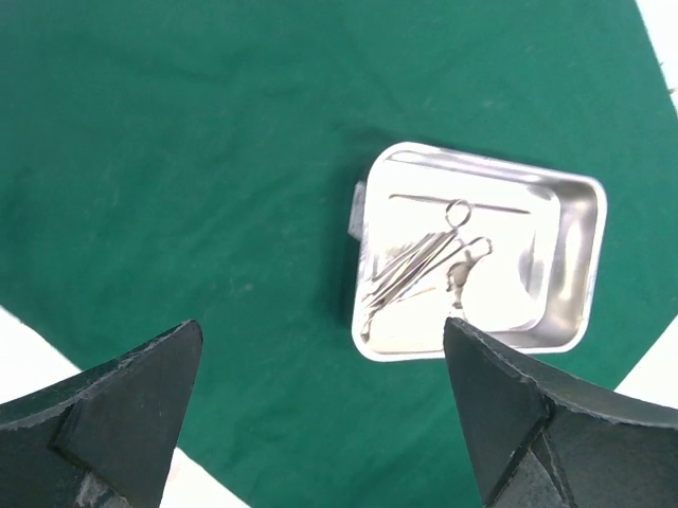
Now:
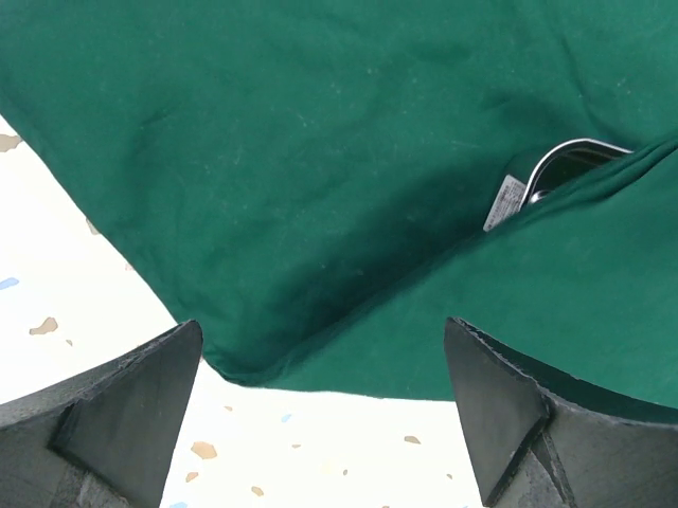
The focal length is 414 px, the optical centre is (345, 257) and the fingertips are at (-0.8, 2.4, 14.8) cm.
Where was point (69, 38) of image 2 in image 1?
out of view
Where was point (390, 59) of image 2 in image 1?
[238, 102]
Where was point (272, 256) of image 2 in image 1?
[164, 286]
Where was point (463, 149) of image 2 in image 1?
[317, 167]
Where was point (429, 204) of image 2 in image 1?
[298, 217]
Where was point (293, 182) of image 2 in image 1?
[172, 214]
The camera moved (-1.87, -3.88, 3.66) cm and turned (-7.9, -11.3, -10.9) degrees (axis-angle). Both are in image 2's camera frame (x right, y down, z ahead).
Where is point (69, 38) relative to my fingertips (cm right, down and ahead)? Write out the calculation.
Same point in image 1: out of view, so can't triangulate
Estimated depth ≈ 21.3 cm
Right of the camera ≈ -14.4 cm
Down from the camera ≈ -11.4 cm
From the fingertips = (right, down, depth) - fingertips = (-14.4, -11.4, 21.3) - (-0.8, 2.4, 14.8) = (-13.6, -13.8, 6.5) cm
Would the fingertips close on that exact spot? no
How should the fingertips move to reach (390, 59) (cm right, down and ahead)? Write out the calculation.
Same point in image 1: (238, 102)
Lens distortion: small
Without the rotation = (238, 102) rotated by (7.9, 11.3, 10.9) degrees = (355, 27)
Disparity in x = 355 - 390 = -35 px
Pixels from centre = 355 - 345 = 10 px
Depth = (focal length * move right - pixels from centre * move ahead) / disparity = (414 * (-1.87) - 10 * 3.66) / (-35) = (-774.18 - 36.6) / (-35) = -810.78 / (-35) = 23.2 cm
Right of the camera = (x - centre x) * depth / focal length = (390 - 345) * 23.2 / 414 = 2.5 cm
Down from the camera = (y - centre y) * depth / focal length = (59 - 257) * 23.2 / 414 = -11.1 cm
From the fingertips = (right, down, depth) - fingertips = (2.5, -11.1, 23.2) - (-0.8, 2.4, 14.8) = (3.3, -13.5, 8.4) cm
Would the fingertips close on that exact spot? no
